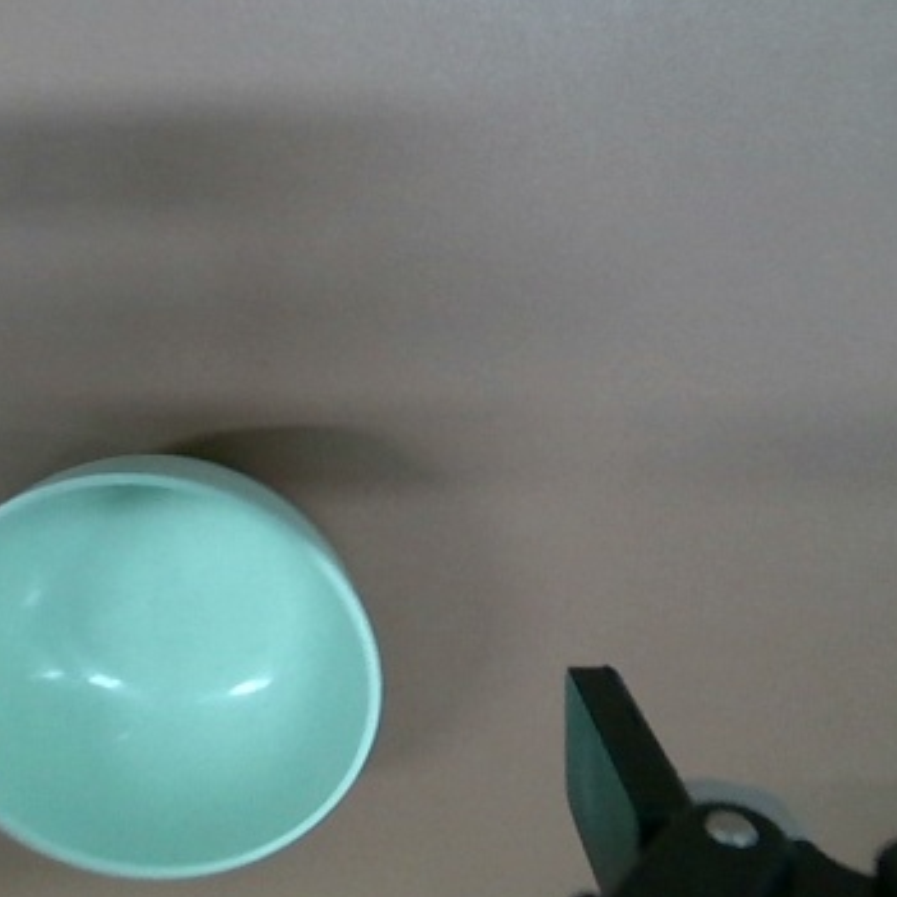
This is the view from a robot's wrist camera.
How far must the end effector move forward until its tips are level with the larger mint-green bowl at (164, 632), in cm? 16.0 cm
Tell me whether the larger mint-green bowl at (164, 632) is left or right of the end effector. Left
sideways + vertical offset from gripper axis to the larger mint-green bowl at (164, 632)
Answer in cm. Left 4.7 cm, then down 6.2 cm
